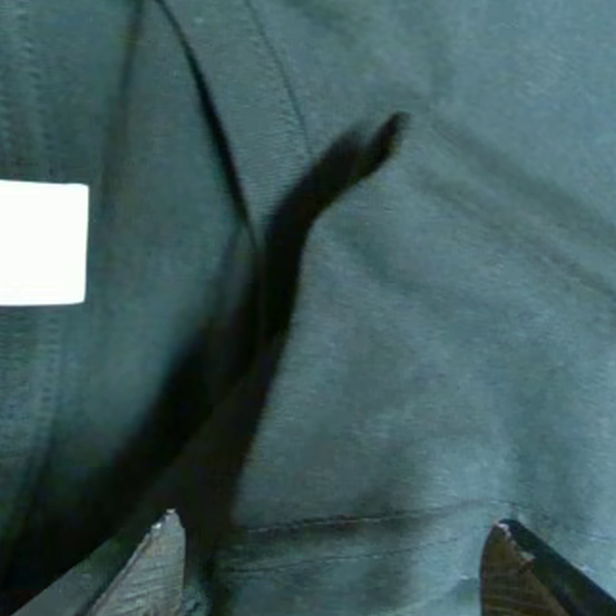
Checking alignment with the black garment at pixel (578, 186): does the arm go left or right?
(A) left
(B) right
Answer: (B)
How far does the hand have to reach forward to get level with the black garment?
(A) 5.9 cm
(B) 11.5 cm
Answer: (B)
